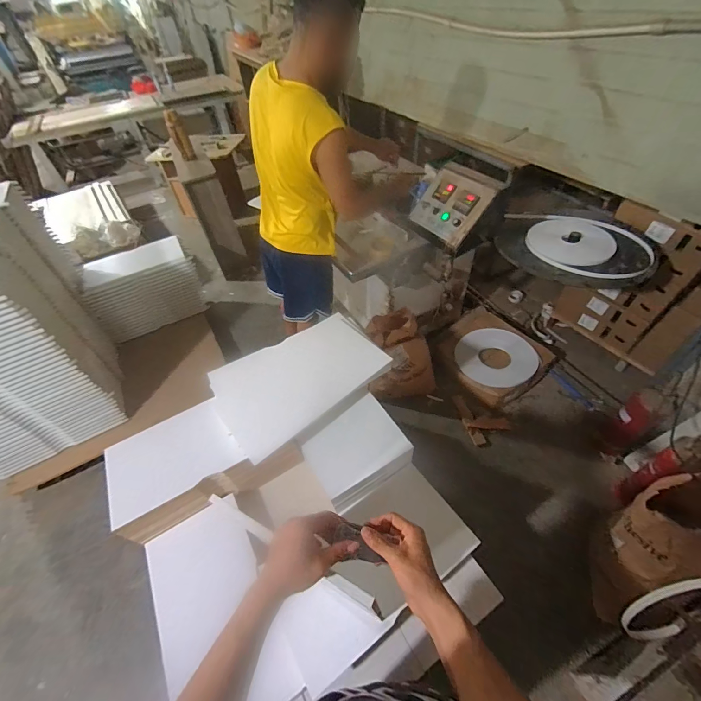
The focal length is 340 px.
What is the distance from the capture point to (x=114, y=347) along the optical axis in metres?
2.087

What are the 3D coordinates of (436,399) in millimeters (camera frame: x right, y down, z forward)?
(482, 275, 1897)

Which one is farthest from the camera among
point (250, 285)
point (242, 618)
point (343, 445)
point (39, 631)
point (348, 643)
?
point (250, 285)

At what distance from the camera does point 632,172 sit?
119.8 cm

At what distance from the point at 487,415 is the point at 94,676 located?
6.314 ft

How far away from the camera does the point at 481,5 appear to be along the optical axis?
4.729 feet

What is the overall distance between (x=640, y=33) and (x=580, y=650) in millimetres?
2059

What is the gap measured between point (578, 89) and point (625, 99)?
17.3 centimetres

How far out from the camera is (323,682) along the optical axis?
2.716ft

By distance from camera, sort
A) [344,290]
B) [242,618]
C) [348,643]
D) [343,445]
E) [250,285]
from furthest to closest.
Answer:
1. [250,285]
2. [344,290]
3. [343,445]
4. [348,643]
5. [242,618]

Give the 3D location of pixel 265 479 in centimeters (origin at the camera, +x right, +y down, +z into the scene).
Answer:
(-32.6, 49.3, 130.5)

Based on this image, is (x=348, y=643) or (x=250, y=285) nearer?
(x=348, y=643)

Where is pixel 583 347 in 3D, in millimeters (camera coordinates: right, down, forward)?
(1334, -15, 1945)

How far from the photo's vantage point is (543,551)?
1.435 metres

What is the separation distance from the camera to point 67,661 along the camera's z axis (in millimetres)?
1238

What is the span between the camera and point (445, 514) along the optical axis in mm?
1011

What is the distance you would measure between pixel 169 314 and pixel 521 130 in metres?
2.211

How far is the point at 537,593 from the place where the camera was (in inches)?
55.38

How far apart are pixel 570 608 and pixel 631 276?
1.256 m

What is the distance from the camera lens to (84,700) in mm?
1173

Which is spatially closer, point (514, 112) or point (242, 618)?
point (242, 618)

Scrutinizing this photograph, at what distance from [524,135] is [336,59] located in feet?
3.026
